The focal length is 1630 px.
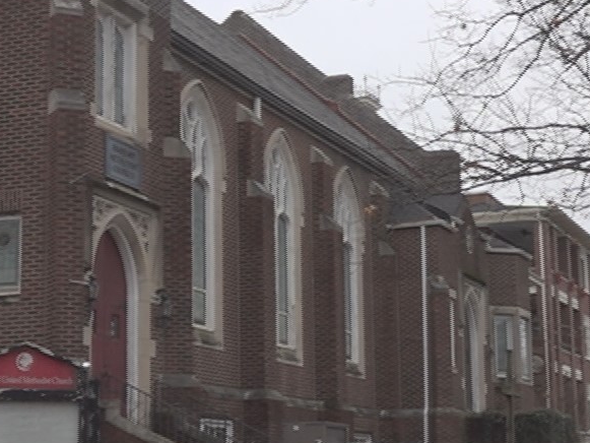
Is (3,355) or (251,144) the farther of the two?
(251,144)

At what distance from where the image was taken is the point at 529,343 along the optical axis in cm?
5107

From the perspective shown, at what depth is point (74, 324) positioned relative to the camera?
23.5 metres

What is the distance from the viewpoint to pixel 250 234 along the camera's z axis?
31696 mm

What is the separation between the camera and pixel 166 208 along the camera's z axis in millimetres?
26785

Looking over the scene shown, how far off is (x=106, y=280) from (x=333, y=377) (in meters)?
10.8

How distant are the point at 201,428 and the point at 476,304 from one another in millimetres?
21594

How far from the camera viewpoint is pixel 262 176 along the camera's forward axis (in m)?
32.6

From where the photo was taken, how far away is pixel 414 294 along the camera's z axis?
40872 millimetres

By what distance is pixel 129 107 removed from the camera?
86.9 feet

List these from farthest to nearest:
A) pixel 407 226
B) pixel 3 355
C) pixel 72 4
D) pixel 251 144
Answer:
pixel 407 226
pixel 251 144
pixel 72 4
pixel 3 355

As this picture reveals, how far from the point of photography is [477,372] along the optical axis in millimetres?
46057

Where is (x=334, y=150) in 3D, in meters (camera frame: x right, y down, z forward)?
(0.94, -1.66, 38.35)

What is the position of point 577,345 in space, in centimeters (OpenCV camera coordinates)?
(1088, 480, 6247)

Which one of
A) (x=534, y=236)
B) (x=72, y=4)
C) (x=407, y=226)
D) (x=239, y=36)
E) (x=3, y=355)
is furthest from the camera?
(x=534, y=236)

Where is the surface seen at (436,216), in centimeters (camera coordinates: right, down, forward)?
(363, -12, 4170)

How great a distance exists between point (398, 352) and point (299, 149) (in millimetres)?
6687

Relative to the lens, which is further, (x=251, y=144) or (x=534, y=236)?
(x=534, y=236)

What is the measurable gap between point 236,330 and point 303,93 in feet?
50.0

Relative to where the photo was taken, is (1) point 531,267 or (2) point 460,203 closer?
(2) point 460,203

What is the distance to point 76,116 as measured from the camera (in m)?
23.9

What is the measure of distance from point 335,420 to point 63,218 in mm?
12790

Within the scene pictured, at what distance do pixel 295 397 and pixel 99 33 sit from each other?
10.5 meters
